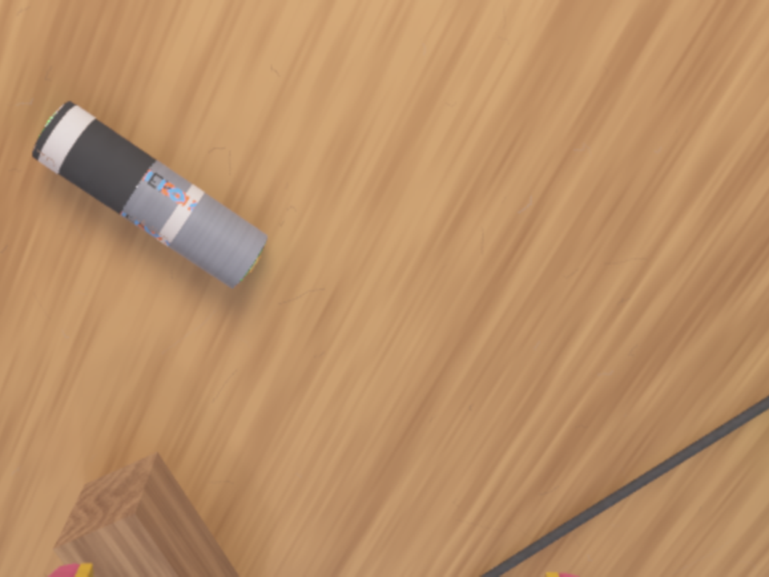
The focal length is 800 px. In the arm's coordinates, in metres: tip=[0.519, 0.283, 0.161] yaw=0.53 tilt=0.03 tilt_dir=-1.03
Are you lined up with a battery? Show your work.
Battery: at (149, 194)
Where the gripper would land: (322, 296)
Error right in the picture ≈ -0.047 m
Error up in the picture ≈ 0.034 m
Picture right, in the arm's axes = (cos(yaw), sin(yaw)) = (cos(0.53), sin(0.53)) = (0.863, 0.506)
Picture up, in the arm's axes = (-sin(yaw), cos(yaw)) = (-0.506, 0.863)
Move = error right × picture right + error up × picture up = -0.047 × (0.863, 0.506) + 0.034 × (-0.506, 0.863) = (-0.058, 0.006) m
Target = tip + move = (0.519, 0.283) + (-0.058, 0.006) = (0.461, 0.289) m
Length of the move = √((-0.058)² + 0.006²) = 0.058 m
Lined up (within 0.02 m)? 0.058 ≥ 0.02, so no
